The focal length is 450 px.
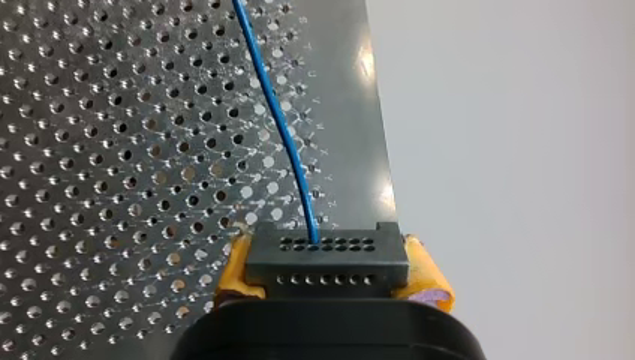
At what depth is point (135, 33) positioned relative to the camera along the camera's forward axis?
1.063 feet

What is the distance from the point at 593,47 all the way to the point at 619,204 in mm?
136

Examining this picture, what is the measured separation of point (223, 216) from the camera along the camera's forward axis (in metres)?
0.335

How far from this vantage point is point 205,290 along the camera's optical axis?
1.096 feet

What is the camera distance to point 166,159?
32.9cm

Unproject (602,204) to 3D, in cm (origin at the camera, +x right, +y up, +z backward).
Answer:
(24.3, -1.0, -38.8)

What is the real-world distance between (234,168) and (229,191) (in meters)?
0.017

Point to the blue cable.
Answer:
(277, 119)

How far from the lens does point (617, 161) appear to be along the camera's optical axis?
0.388 metres

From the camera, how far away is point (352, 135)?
0.346m

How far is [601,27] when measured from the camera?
381 mm

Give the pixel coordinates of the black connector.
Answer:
[330, 251]

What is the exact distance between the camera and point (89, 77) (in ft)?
1.051

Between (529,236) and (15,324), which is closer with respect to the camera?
(15,324)

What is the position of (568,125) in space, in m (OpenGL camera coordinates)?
(0.209, 0.057, -0.380)

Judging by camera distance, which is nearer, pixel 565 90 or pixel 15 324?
pixel 15 324

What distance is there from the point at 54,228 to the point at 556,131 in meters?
0.397

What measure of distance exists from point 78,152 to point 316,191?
0.565 feet
